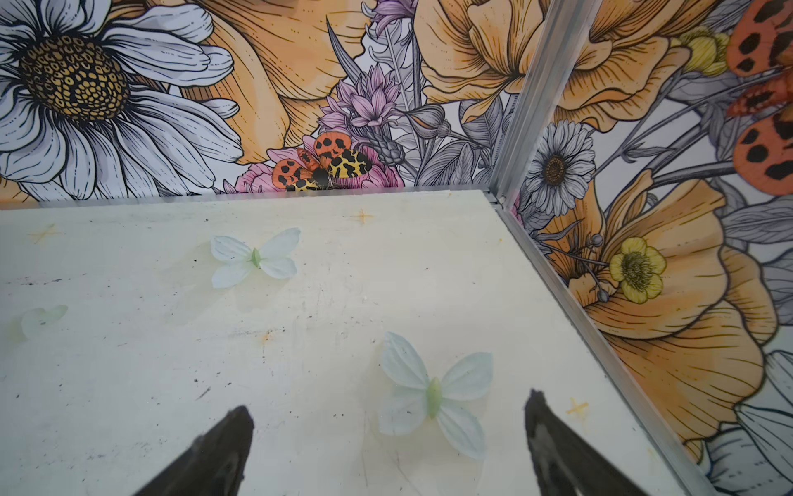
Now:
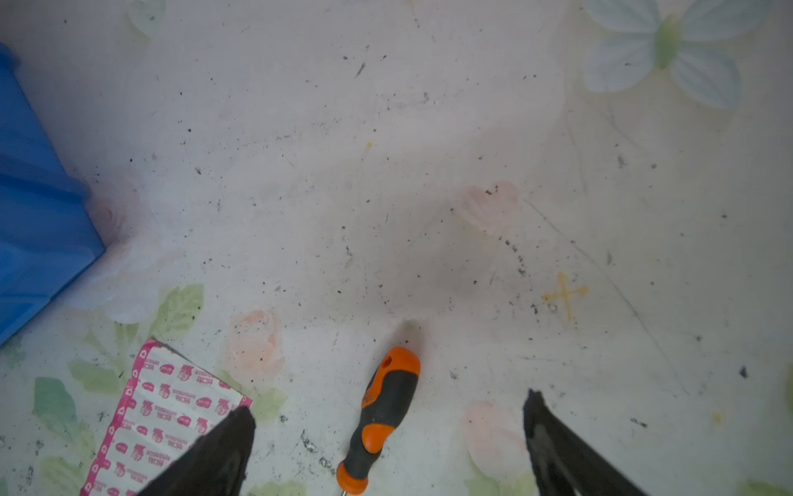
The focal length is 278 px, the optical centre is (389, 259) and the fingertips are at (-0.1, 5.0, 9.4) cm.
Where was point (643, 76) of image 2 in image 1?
[419, 423]
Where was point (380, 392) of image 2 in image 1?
out of view
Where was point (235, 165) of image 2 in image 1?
out of view
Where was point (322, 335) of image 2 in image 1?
out of view
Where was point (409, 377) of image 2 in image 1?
out of view
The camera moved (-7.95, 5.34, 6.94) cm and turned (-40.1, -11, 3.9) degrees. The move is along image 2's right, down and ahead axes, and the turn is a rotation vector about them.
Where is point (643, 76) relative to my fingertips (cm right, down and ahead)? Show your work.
Match in image 1: (419, 423)
Lens distortion: small
With the camera's turn undone = (419, 423) rotated by (40.1, 11, -3.9) degrees = (473, 210)
Shift in x = 473 − 643 = -170 px
Pixels from centre = 473 − 389 = 84 px
Depth = (focal length × move right − pixels from centre × move ahead) ÷ shift = (278 × (-7.95) − 84 × 6.94) ÷ (-170) = (-2210.1 − 582.96) ÷ (-170) = -2793.06 ÷ (-170) = 16.4 cm
Right of the camera ≈ 15.0 cm
Down from the camera ≈ -10.2 cm
From the fingertips = (right, down, depth) − fingertips = (15.0, -10.2, 16.4) − (-0.1, 5.0, 9.4) = (15.1, -15.2, 7.0) cm
Between the fingers? no
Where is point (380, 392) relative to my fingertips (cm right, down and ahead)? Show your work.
Match in image 1: out of view, so can't triangulate
Depth by eye ≈ 15.1 cm
Right of the camera ≈ -0.5 cm
Down from the camera ≈ 6.7 cm
From the fingertips = (right, down, depth) − fingertips = (-0.5, 6.7, 15.1) − (-0.1, 5.0, 9.4) = (-0.4, 1.7, 5.7) cm
Between the fingers? no
